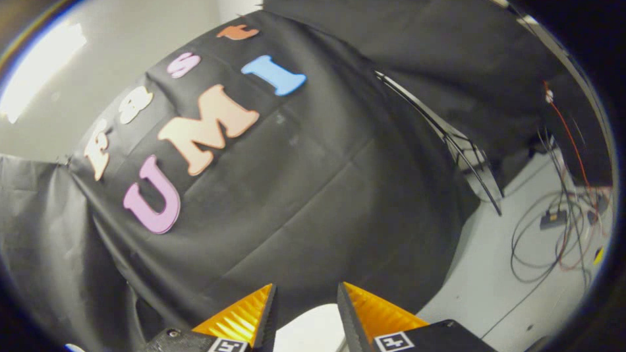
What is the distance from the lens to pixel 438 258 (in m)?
0.64

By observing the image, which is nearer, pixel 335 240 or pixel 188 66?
pixel 335 240

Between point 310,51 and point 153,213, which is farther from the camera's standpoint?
point 310,51

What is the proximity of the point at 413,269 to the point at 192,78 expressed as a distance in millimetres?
1304

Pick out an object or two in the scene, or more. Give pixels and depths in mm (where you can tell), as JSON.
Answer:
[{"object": "white toilet lid", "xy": [304, 347]}, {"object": "black cloth wall", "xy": [290, 192], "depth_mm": 654}]

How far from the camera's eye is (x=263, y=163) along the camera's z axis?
67.6cm

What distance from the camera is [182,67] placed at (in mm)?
801

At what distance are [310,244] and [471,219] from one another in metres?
0.80

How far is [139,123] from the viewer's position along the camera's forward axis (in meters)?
0.71

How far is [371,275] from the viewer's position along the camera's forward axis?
0.62m

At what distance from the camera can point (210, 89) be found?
2.437ft

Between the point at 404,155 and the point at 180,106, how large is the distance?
36.22 inches

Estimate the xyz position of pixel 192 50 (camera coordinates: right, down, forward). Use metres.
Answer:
(-0.670, -0.839, 0.840)

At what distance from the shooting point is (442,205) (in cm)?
70.4

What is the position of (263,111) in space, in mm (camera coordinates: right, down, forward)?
(-177, -270, 718)

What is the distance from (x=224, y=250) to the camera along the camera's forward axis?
61.0 centimetres

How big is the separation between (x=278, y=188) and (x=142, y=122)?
0.76 m
